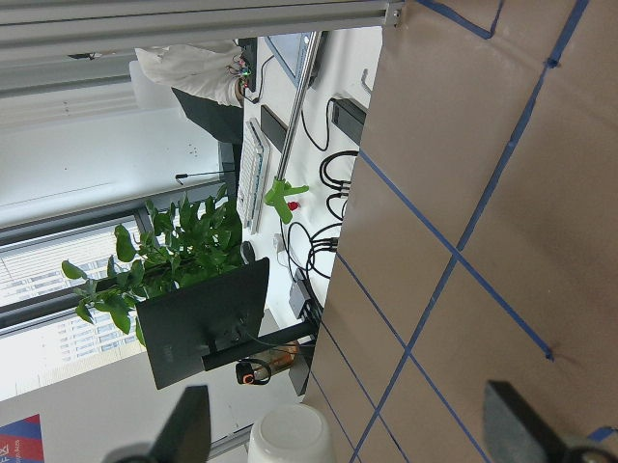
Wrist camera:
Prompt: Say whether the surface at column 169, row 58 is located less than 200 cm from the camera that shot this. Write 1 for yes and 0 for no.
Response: 1

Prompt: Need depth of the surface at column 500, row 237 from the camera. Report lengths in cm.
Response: 50.1

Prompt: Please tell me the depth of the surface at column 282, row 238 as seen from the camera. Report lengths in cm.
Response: 134.5

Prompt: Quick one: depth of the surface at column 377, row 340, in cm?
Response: 82.8

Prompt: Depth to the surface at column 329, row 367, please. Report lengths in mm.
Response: 1081

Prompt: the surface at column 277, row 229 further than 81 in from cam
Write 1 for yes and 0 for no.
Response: 0

